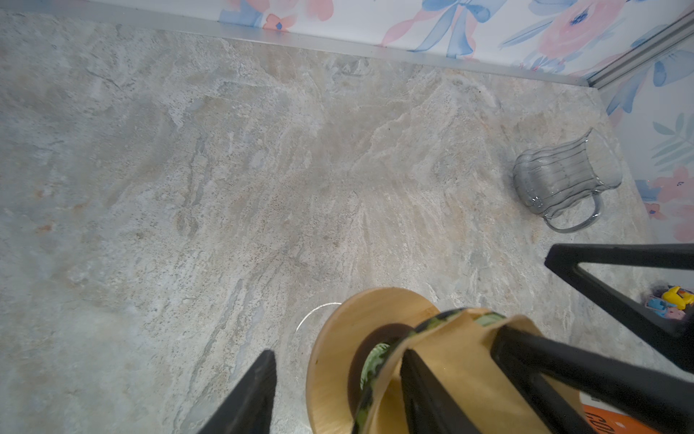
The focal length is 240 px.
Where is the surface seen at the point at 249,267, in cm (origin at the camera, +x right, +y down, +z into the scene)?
(-9.2, 4.2, 24.1)

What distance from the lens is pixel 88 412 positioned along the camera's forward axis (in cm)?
18.3

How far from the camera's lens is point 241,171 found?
260 millimetres

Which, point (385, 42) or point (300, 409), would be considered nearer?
point (300, 409)

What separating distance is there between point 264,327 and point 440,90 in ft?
1.332

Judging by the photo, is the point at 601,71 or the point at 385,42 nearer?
the point at 385,42

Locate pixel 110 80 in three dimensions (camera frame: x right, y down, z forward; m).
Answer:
(-0.227, -0.131, 0.239)

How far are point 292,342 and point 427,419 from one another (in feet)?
0.642

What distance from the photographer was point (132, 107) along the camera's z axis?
0.787 ft

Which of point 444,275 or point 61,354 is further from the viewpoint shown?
point 444,275

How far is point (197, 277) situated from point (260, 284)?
0.056 metres

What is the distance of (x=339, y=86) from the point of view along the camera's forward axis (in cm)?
32.8

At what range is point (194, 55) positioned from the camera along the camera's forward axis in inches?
10.74

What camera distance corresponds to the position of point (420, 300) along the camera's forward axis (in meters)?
0.157

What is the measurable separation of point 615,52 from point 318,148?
73.2 centimetres

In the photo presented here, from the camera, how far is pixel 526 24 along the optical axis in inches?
16.52

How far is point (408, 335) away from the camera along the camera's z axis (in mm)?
90
